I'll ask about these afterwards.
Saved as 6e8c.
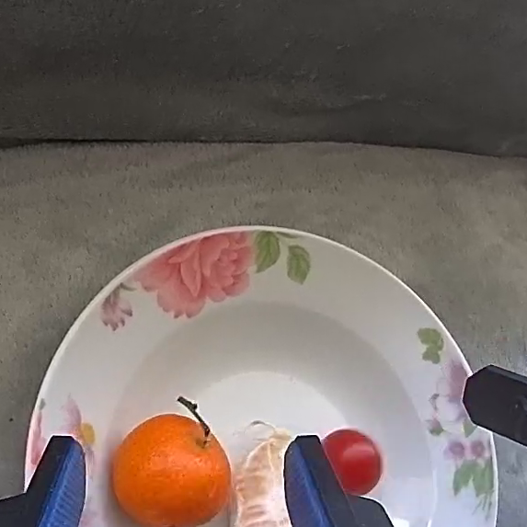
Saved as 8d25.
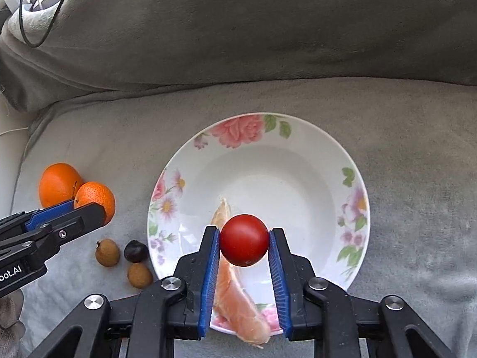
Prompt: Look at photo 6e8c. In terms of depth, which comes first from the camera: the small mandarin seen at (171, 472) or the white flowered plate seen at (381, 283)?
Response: small mandarin

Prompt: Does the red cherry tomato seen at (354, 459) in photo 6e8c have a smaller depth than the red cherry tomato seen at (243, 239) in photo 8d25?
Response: No.

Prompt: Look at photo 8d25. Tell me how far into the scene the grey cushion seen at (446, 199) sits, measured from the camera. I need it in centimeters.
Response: 17.0

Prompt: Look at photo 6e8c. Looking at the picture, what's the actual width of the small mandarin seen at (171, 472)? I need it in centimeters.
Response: 3.6

